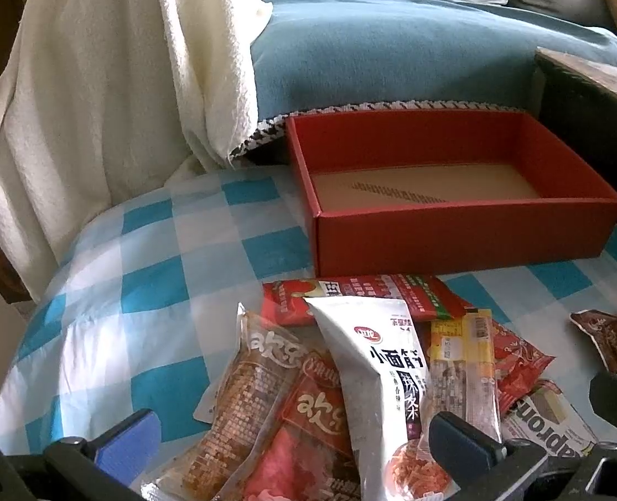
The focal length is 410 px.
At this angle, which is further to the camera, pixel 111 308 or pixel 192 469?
pixel 111 308

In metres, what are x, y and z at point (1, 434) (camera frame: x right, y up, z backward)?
(-0.237, -0.131, -0.227)

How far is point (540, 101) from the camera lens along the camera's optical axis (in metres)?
0.461

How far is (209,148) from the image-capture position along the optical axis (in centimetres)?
41.2

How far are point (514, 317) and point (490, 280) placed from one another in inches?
1.57

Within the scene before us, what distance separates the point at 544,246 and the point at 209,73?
340 mm

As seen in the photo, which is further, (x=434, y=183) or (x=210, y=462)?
(x=434, y=183)

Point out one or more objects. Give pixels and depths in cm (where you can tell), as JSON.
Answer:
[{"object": "checked tablecloth", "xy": [159, 288], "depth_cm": 31.7}, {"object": "empty red box", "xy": [451, 193]}, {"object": "white towel", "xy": [114, 72], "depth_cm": 35.3}, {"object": "brown pouch", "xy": [614, 334], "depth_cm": 25.4}, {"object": "white packet", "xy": [379, 387], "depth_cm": 19.1}]

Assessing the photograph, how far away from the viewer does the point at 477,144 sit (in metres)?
0.450

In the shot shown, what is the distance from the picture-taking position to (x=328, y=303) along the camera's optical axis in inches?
8.90

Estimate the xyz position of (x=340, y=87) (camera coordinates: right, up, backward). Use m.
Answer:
(0.034, 0.170, -0.405)

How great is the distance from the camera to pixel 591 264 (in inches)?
12.97

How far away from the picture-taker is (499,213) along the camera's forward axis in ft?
0.937

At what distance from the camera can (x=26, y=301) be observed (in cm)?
50.7

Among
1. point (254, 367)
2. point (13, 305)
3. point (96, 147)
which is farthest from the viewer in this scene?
point (13, 305)

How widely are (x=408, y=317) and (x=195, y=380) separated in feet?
0.471

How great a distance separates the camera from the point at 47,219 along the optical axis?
16.27 inches

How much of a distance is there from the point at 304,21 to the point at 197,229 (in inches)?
10.98
